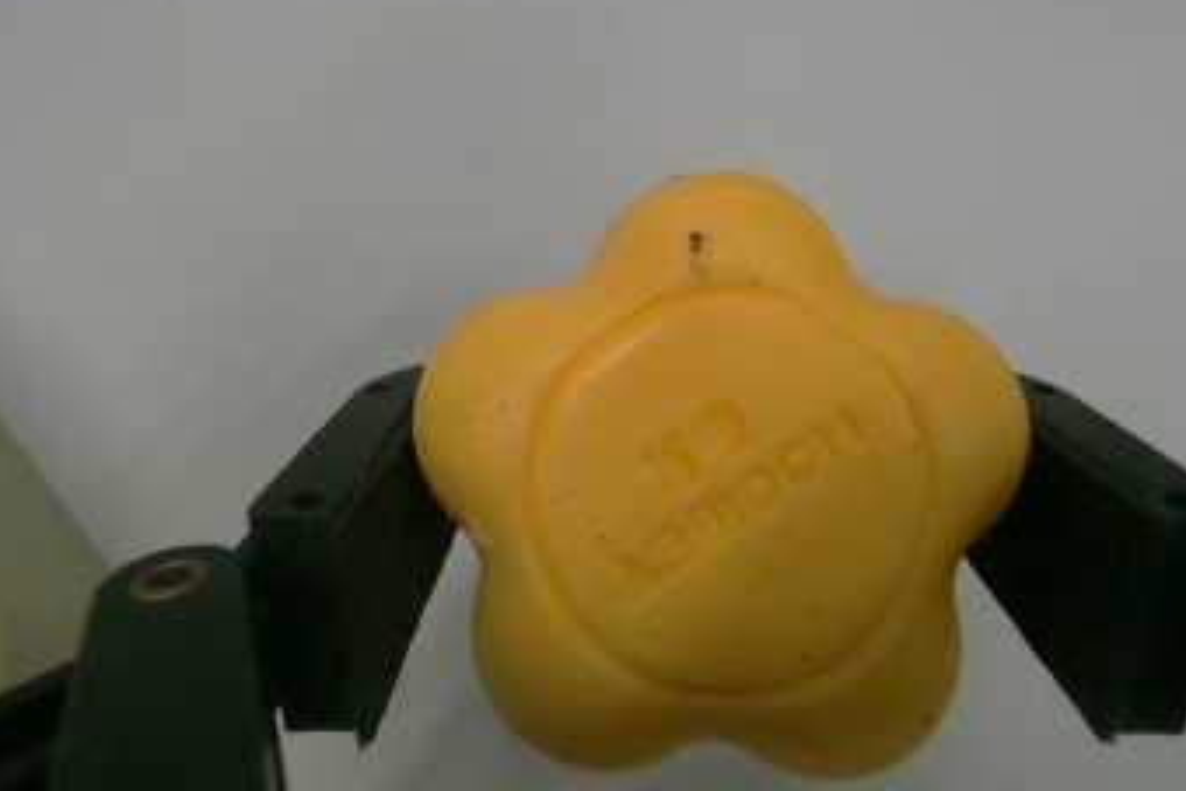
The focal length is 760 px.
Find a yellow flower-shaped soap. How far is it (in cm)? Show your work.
Location: (718, 432)
Edges: (708, 735), (733, 175)
Size in the image = √((733 − 708)² + (735 − 175)²) = 561 px
Actual size ≈ 5.3 cm
Depth = focal length × actual size ÷ size in the image = 760 × 5.3 ÷ 561 = 7.2 cm
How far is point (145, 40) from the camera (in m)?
0.175
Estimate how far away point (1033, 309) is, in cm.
15.2
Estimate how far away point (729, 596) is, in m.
0.067
